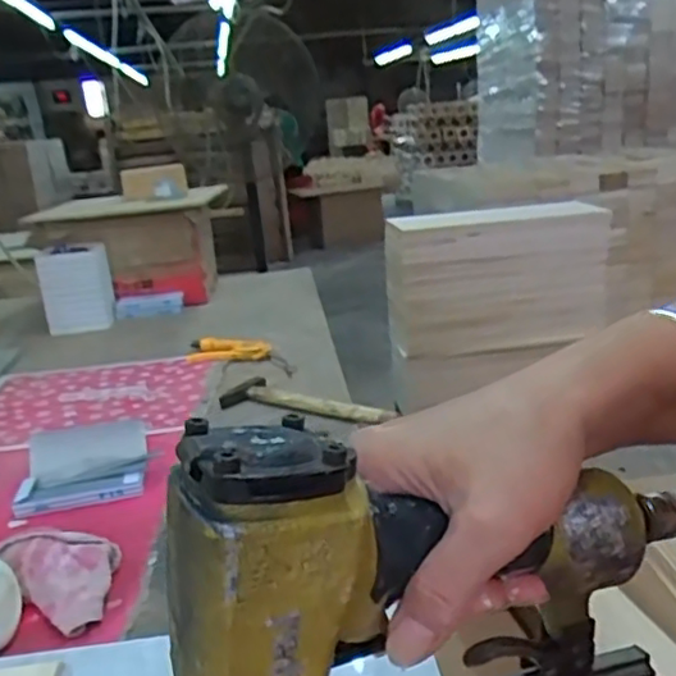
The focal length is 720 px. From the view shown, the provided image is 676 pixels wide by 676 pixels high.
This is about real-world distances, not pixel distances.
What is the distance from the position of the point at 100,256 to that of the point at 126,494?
773mm

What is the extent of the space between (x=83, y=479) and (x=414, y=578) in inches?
22.69

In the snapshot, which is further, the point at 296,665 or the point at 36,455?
the point at 36,455

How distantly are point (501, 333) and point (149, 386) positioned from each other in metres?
0.50

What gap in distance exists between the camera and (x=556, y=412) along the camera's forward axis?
272mm

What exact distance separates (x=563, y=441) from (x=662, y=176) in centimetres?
249.4

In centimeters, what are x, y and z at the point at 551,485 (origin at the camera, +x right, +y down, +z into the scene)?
(7.6, 5.3, 25.9)

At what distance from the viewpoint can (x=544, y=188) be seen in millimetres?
2394

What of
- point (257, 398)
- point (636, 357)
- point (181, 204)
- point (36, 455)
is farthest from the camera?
point (181, 204)

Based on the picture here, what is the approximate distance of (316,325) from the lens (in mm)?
1192

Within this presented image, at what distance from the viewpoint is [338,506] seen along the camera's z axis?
231 mm

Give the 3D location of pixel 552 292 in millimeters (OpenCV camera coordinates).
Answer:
(291, -62, 981)

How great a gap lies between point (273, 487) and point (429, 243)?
2.377 feet

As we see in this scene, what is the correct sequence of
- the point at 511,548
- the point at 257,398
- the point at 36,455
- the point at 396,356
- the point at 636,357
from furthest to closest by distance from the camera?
the point at 396,356
the point at 257,398
the point at 36,455
the point at 636,357
the point at 511,548

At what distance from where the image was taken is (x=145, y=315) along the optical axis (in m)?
1.40

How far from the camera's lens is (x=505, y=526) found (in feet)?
0.82

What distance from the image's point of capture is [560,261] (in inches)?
38.29

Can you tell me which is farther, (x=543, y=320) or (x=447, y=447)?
(x=543, y=320)

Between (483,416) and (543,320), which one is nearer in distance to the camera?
(483,416)

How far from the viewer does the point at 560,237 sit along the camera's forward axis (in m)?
0.96

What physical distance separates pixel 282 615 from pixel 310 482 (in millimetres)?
42

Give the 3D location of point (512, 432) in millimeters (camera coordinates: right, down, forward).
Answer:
(64, 35, 267)

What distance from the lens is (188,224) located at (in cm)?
135.4
